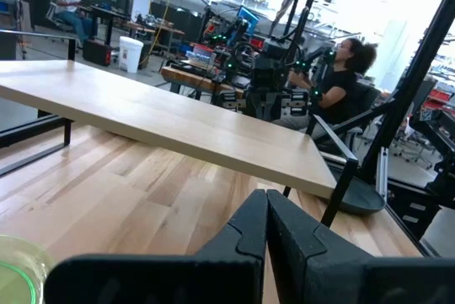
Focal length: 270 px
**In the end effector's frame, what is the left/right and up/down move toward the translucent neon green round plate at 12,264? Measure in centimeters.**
left by 23.0 centimeters / down by 12.9 centimeters

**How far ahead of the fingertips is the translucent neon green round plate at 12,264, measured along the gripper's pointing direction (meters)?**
0.107 meters

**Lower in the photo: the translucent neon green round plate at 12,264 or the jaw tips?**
the translucent neon green round plate at 12,264

